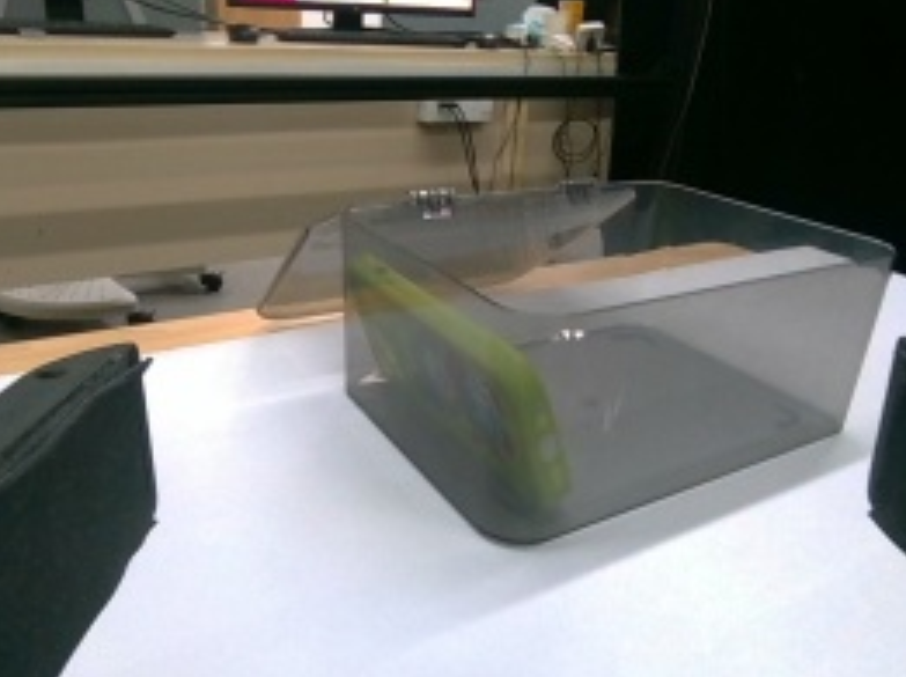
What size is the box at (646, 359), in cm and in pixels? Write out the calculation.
Actual size ≈ 25.7 cm
Opposite edges: (346, 374), (866, 349)
Apparent size = √((866 − 346)² + (374 − 349)²) = 521 px
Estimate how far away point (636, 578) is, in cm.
28.1
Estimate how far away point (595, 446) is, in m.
0.290
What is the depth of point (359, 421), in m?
0.377
